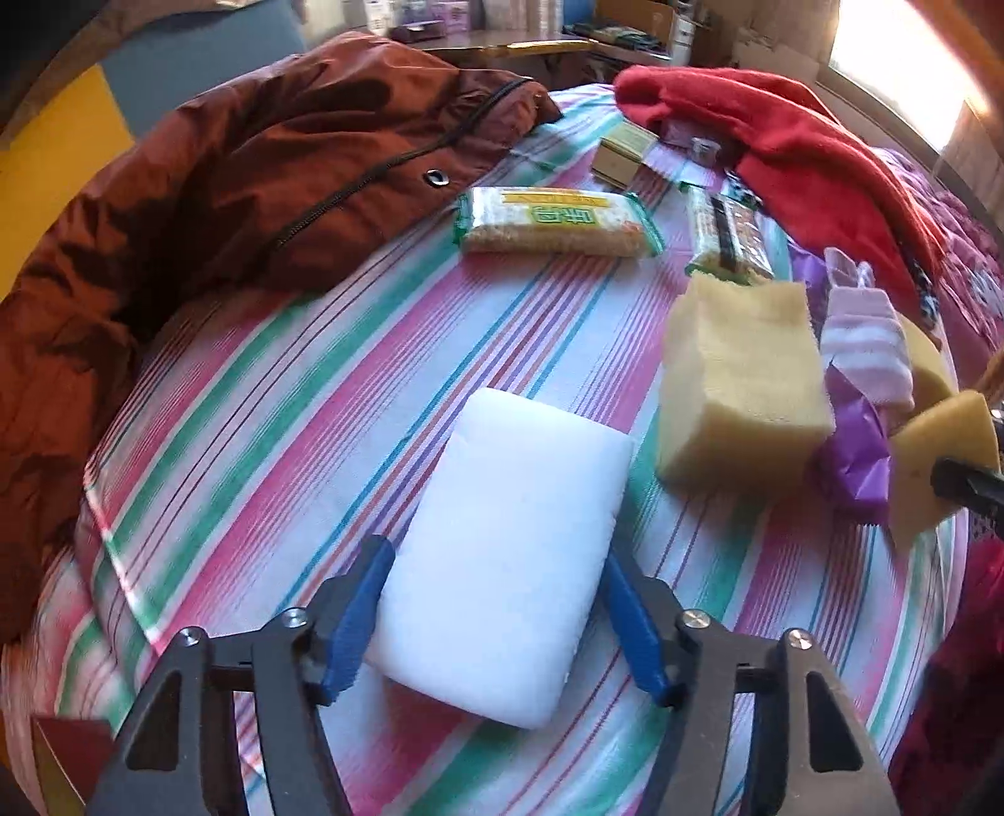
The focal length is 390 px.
What's the minimum gripper opening that fits around the white sponge at pixel 507,553?
(A) 58 millimetres
(B) 29 millimetres
(A)
Report the point-to-point distance between the striped tablecloth at pixel 265,450 and the white sponge at pixel 507,553.
(A) 108 millimetres
(B) 184 millimetres
(A)
Tell me which of the white sponge at pixel 507,553 and the striped tablecloth at pixel 265,450 is more distant from the lens.
(A) the striped tablecloth
(B) the white sponge
(A)
